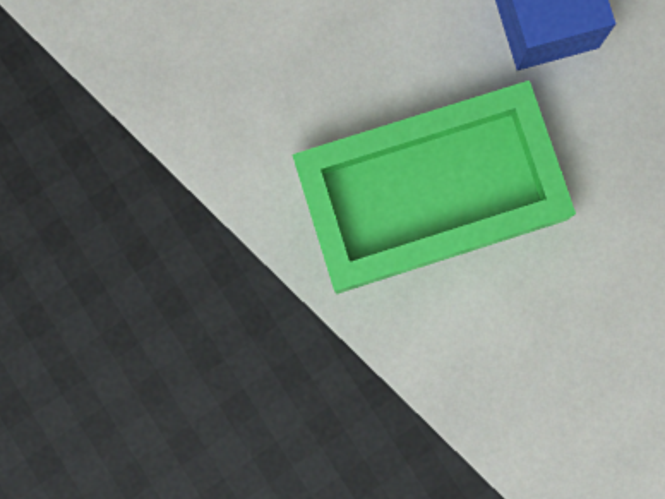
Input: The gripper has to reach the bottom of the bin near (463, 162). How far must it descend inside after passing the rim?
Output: About 11 millimeters.
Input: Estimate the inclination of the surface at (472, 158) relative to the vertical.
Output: About 90°.
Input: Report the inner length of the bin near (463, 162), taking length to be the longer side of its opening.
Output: About 62 millimeters.
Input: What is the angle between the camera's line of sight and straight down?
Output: About 6°.
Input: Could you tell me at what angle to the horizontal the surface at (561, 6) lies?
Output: About 0°.
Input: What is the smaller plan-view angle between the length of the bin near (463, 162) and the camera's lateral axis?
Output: About 17°.
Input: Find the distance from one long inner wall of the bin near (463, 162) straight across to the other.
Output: About 29 millimeters.
